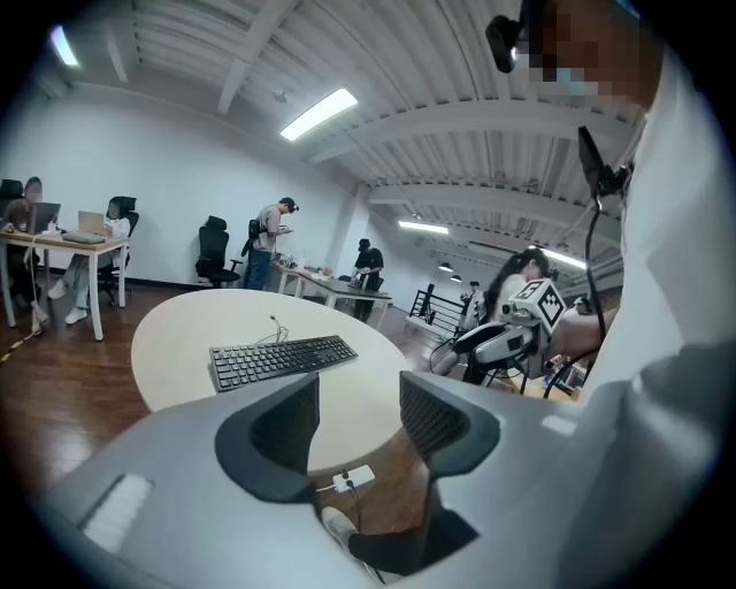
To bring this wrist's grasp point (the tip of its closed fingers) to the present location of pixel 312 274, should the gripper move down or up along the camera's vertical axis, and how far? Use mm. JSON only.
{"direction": "up", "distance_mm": 285}

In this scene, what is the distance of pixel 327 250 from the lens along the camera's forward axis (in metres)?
3.664

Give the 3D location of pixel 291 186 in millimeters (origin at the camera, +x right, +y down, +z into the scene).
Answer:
(-1292, -1858, 2641)

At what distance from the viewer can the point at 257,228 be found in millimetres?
2005

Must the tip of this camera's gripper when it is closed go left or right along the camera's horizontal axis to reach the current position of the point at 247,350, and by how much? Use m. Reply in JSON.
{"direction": "left", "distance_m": 0.301}

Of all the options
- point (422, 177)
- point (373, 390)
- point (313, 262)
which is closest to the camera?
point (373, 390)

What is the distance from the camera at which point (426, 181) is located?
268.7 centimetres

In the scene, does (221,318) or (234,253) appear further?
(234,253)

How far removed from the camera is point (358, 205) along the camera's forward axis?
11.630 feet

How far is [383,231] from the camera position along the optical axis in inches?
181.04

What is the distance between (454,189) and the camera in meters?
2.426

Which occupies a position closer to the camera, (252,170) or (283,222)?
(252,170)

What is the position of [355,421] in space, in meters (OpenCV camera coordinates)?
(-0.019, 0.262, 0.304)

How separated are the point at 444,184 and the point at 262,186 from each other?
3.013 metres

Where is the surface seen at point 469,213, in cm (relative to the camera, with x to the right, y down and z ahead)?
(220.2, -167.2, 315.1)

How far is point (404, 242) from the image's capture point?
513.2 cm

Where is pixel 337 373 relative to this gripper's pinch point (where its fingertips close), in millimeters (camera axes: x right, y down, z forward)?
(-84, 168, 337)

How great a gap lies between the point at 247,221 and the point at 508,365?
126.87 inches

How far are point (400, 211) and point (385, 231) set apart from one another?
0.695 m

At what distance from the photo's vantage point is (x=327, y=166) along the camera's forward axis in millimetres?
2932

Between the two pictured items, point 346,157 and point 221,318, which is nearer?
point 221,318

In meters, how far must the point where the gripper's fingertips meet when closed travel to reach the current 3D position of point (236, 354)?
0.396

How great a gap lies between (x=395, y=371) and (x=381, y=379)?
84mm

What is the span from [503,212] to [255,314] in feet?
10.205

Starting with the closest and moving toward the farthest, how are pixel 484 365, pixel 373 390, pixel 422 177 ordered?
pixel 484 365
pixel 373 390
pixel 422 177

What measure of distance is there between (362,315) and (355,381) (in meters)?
2.451

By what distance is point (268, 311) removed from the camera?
67.7 centimetres
